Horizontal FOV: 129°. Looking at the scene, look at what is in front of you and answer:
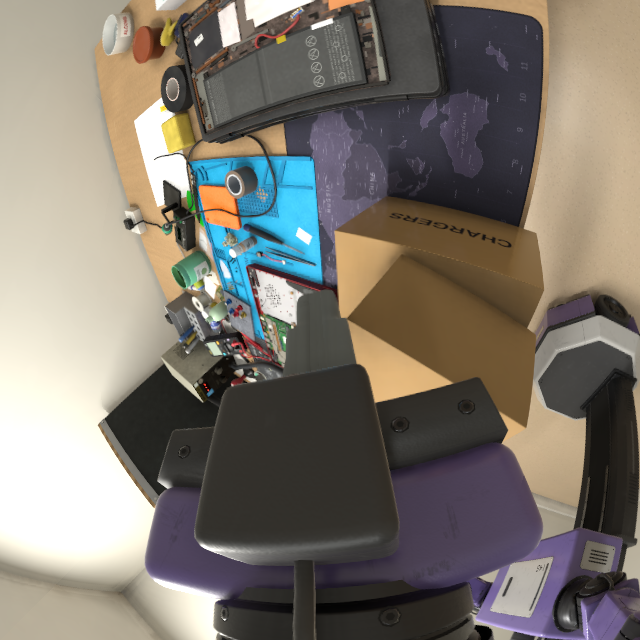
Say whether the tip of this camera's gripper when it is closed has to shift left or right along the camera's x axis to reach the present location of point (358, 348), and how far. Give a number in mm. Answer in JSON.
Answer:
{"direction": "right", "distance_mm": 24}

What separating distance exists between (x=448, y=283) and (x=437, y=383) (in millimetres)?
87

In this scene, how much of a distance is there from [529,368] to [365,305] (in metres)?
0.125

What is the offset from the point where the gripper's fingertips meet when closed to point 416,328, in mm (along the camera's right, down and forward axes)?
(59, 9, 9)

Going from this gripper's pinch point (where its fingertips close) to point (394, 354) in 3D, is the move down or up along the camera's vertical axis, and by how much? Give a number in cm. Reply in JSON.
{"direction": "down", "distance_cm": 2.4}

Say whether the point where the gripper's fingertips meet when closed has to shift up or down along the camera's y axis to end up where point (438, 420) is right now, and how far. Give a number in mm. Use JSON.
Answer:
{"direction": "down", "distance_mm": 28}

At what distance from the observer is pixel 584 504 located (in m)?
0.451

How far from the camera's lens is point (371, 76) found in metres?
0.192

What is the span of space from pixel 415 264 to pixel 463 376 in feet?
0.325

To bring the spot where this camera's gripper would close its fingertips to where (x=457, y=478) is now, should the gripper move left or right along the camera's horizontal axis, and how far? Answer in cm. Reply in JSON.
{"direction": "right", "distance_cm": 2.9}

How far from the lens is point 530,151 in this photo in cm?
18.6

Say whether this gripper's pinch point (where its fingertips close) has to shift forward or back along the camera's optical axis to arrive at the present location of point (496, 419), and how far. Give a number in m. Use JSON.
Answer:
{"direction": "back", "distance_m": 0.101}

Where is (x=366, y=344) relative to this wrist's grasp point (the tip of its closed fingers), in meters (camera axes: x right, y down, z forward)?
(0.027, 0.019, 0.010)

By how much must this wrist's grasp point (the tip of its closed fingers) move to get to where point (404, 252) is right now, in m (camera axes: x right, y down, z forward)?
(0.067, -0.050, 0.058)

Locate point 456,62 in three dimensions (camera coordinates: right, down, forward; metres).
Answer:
(0.130, -0.245, 0.169)

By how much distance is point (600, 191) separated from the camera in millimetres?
532

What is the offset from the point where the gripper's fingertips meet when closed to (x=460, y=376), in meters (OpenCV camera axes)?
(0.080, 0.036, -0.011)

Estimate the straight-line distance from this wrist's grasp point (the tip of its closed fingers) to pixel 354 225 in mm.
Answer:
125

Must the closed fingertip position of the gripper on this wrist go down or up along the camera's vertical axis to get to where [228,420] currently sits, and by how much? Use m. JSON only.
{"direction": "down", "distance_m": 0.023}

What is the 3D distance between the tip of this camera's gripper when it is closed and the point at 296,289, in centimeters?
34.1
